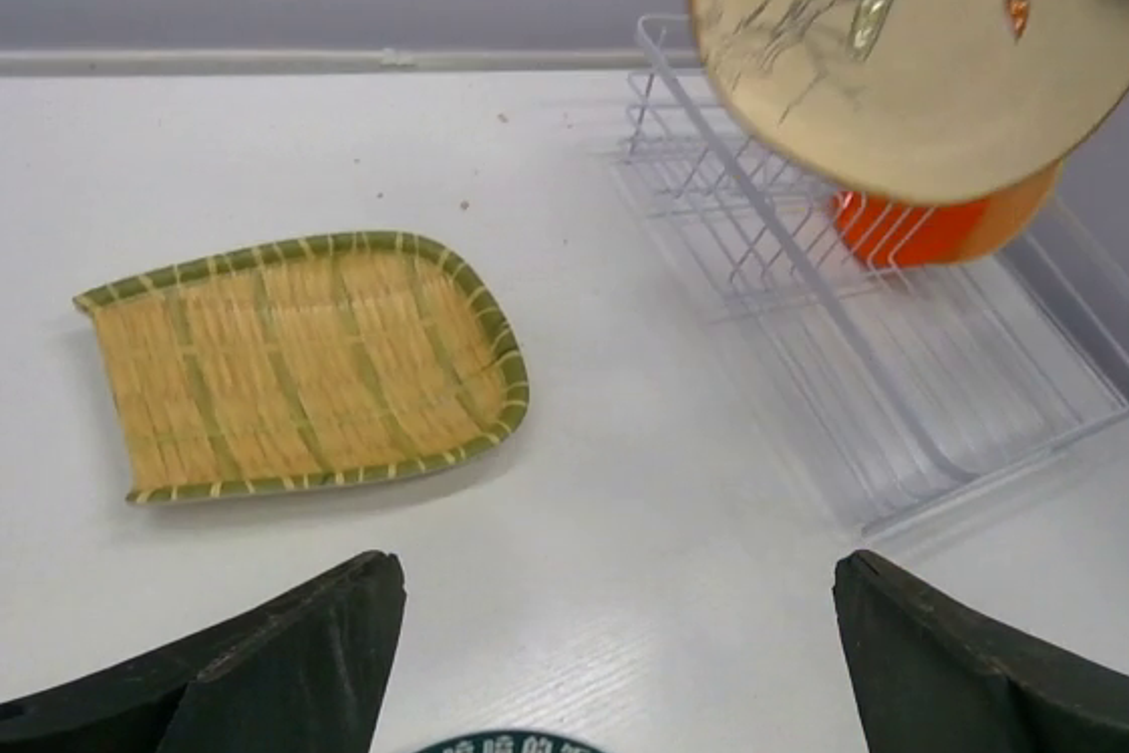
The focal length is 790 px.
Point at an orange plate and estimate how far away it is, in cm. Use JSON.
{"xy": [916, 224], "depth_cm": 64.1}
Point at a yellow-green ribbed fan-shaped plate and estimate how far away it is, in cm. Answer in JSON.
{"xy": [304, 367], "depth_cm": 43.8}
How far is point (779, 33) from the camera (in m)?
0.34
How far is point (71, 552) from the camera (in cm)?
35.5
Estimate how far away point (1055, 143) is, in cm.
32.2
